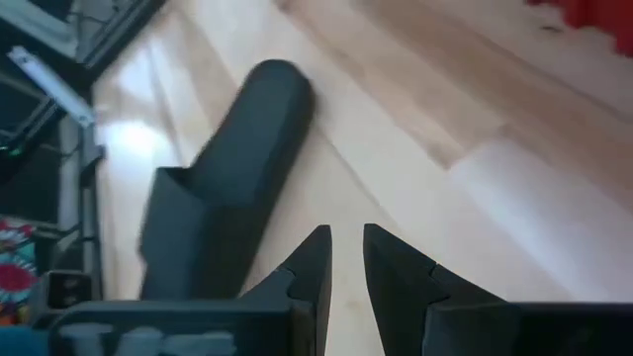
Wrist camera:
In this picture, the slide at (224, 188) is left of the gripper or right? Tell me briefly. The answer is left.
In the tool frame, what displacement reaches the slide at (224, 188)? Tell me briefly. It's 8.3 centimetres left, 3.8 centimetres down and 13.5 centimetres forward.
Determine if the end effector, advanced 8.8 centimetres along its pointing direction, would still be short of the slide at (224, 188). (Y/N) Y
